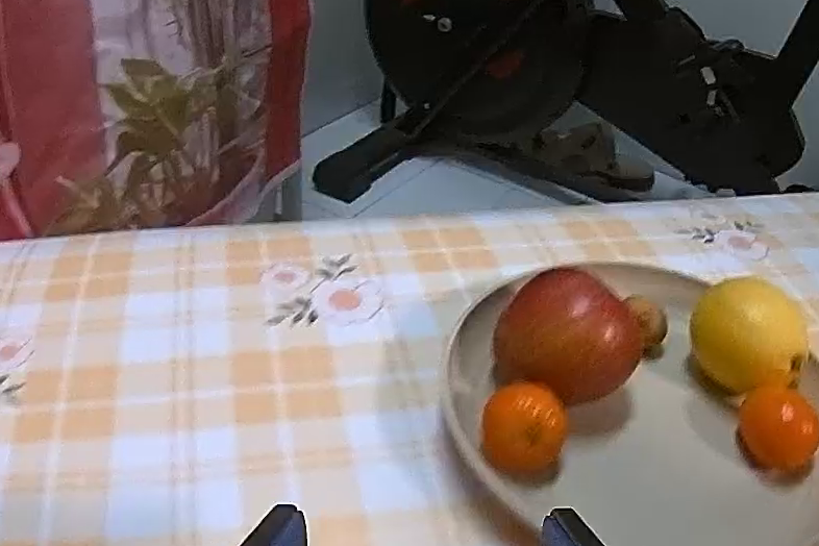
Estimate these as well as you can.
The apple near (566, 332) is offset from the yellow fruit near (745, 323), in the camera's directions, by 4 in to the left, 0 in down and 1 in back.
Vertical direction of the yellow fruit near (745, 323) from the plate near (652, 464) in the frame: up
